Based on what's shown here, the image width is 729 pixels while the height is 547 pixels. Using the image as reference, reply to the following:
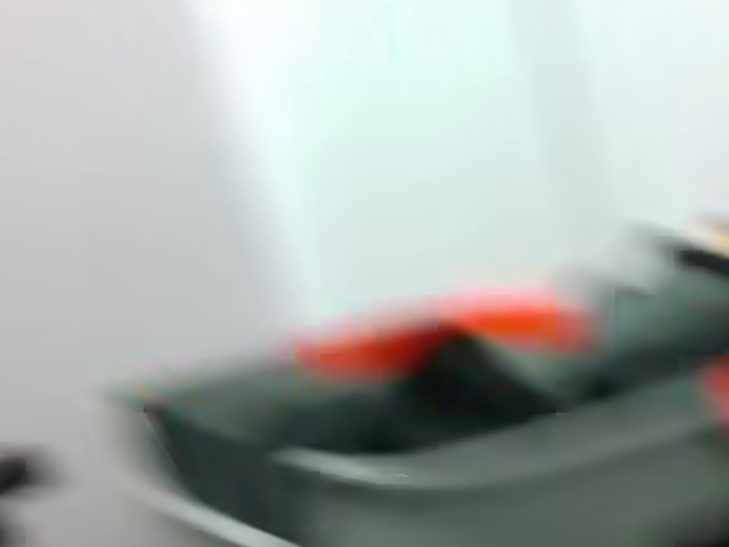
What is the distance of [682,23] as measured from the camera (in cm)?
58.3

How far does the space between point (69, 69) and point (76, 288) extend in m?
0.163

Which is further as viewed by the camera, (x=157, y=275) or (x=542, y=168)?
(x=157, y=275)

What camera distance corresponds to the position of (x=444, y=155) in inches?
29.04

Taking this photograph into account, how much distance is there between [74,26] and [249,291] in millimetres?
246

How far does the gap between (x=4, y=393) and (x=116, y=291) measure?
109mm

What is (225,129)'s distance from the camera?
0.895 metres

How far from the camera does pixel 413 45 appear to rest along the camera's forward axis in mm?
745

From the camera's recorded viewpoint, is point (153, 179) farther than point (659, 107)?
Yes

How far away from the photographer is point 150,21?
0.891 m

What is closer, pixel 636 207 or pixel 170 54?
pixel 636 207

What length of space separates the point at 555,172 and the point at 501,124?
5.2cm

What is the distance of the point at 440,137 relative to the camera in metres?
0.706

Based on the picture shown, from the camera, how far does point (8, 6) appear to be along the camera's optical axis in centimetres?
82.4

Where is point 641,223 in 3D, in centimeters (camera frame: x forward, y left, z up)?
(63.4, -16.0, 2.9)

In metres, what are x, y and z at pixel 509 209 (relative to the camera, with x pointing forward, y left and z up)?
(0.699, -0.091, 0.041)

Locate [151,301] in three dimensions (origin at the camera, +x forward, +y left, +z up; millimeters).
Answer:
(887, 165, -22)

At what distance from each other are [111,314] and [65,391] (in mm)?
66

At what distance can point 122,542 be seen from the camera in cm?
86.7

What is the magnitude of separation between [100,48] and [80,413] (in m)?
0.276

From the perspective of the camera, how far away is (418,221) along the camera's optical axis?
779mm
